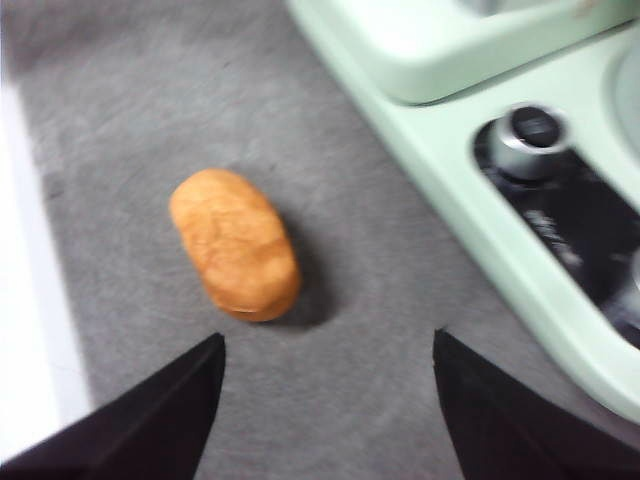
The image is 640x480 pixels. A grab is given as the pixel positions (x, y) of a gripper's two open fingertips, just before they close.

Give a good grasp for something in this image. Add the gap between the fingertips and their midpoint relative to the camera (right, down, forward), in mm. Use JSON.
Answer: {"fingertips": [[449, 122], [607, 182]], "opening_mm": 78, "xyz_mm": [95, -43, 221]}

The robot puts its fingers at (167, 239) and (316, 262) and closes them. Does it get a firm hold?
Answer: Yes

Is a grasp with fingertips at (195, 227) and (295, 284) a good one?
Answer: No

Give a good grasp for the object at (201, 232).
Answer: [[184, 284], [300, 227]]

